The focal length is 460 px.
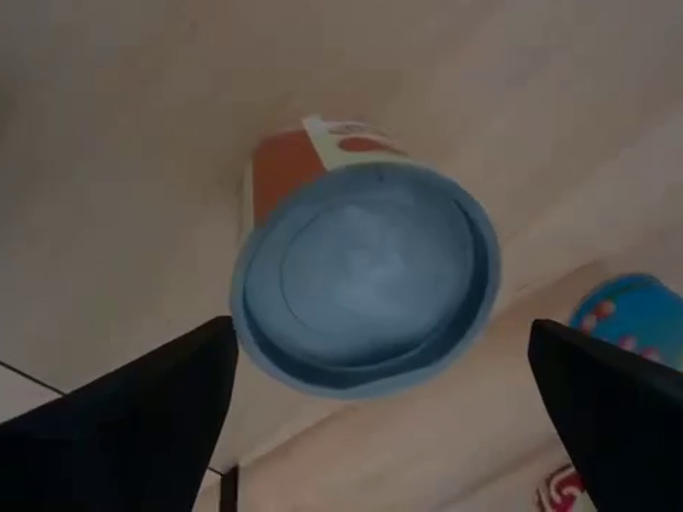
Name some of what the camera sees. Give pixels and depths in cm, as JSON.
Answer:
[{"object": "can", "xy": [367, 278], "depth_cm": 11.2}]

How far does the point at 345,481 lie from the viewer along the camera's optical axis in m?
0.299

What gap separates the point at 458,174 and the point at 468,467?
0.783 ft

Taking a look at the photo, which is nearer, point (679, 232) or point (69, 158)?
point (69, 158)

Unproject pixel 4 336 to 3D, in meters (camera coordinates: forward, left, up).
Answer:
(0.157, 0.115, -0.027)

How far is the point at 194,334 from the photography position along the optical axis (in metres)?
0.091

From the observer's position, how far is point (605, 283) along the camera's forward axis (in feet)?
0.841

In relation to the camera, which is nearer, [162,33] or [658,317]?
[162,33]

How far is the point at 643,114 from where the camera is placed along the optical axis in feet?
0.538

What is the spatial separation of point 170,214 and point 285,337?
6.2cm

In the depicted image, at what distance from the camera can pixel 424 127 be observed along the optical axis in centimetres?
15.0

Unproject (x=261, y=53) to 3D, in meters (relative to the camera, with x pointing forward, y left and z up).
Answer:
(0.131, 0.023, 0.057)

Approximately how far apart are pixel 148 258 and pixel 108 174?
0.030 m

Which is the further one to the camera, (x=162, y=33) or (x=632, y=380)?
(x=162, y=33)

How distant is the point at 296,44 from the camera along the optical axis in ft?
0.431

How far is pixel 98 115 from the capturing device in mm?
130

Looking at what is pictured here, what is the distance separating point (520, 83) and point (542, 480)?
1.021ft

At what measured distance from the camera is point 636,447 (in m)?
0.072
